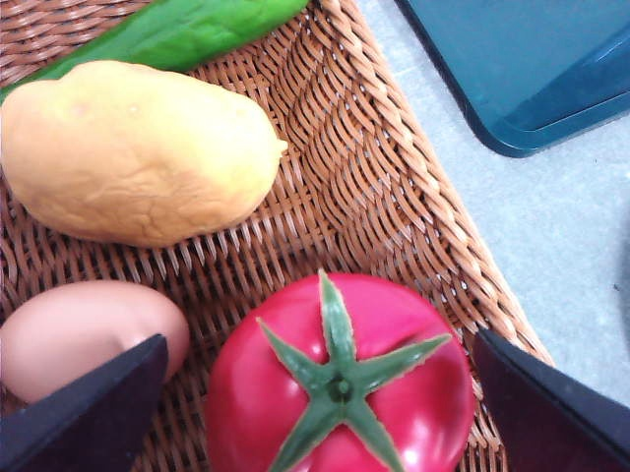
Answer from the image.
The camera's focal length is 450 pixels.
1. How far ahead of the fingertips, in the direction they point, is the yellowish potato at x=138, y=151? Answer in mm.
40 millimeters
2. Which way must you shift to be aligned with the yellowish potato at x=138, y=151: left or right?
left
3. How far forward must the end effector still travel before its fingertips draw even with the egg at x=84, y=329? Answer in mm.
19 millimeters
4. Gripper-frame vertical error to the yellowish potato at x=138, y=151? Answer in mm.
up: 46 millimeters
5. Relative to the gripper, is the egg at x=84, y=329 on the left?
yes
